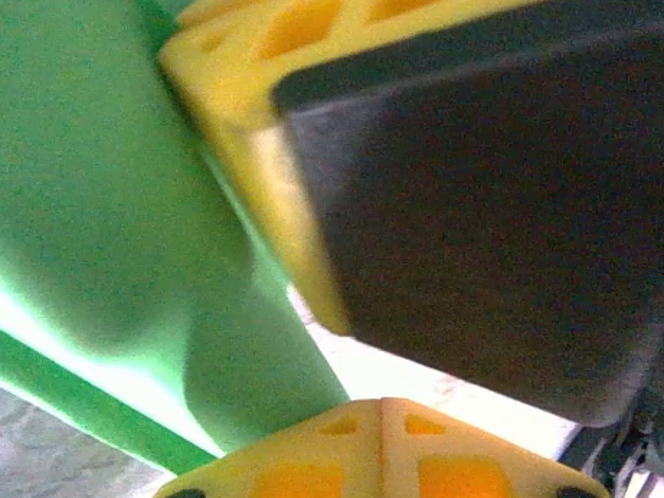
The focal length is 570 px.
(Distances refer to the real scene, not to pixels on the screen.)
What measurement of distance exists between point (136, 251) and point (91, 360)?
0.047 feet

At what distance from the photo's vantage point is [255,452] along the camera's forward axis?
0.244ft

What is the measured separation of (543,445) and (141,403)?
0.20 meters

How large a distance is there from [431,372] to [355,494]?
0.292 feet

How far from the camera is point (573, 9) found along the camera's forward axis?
31 mm

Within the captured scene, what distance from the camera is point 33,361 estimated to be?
0.239 feet

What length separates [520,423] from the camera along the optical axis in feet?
0.68

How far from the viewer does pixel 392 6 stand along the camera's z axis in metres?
0.05

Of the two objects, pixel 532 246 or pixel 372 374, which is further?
pixel 372 374

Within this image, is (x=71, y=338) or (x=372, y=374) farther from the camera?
(x=372, y=374)

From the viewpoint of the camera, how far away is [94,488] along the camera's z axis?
8.8cm

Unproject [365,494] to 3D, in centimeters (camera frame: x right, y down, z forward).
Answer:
(0.4, 2.7, 6.4)

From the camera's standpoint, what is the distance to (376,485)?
0.214 ft

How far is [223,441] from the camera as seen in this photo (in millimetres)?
79

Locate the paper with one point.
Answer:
[75,161]

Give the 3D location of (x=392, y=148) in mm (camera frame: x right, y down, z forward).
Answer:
(4, -7, 39)

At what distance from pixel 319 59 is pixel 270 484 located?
5.1cm

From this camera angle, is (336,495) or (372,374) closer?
(336,495)
